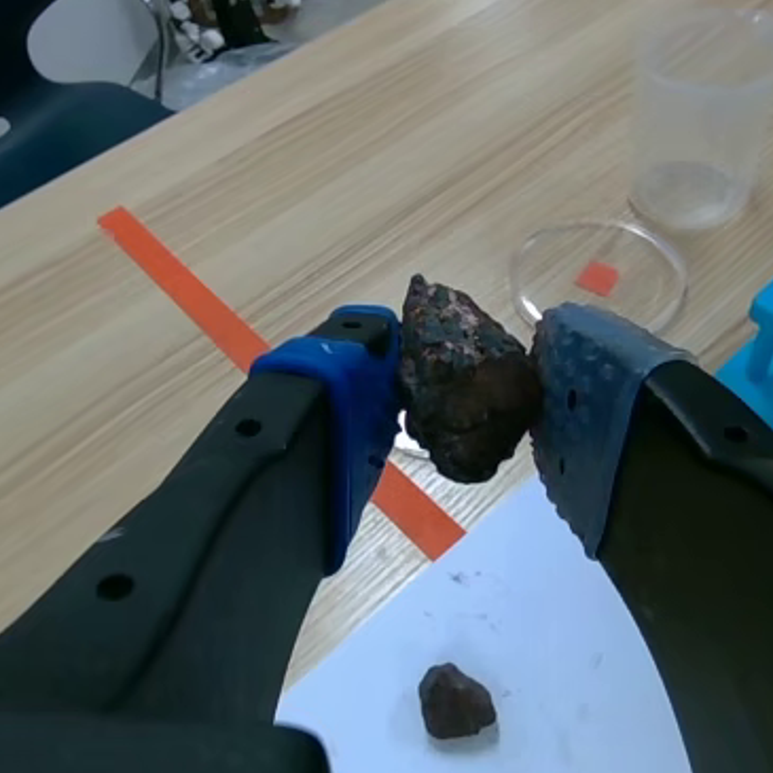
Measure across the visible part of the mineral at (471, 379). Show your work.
Actual size ≈ 2.3 cm
Endpoints: (401, 379), (538, 379)
Size in the image = 538 - 401 = 137 px
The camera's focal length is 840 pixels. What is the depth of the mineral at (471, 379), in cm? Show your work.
Depth = focal length × actual size / size in the image = 840 × 2.3 / 137 = 14.1 cm
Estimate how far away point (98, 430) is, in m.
0.418
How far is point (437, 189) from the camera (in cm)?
51.3
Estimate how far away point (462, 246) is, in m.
0.477
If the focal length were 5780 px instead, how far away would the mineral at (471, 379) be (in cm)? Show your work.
Depth = focal length × actual size / size in the image = 5780 × 2.3 / 137 = 97.0 cm
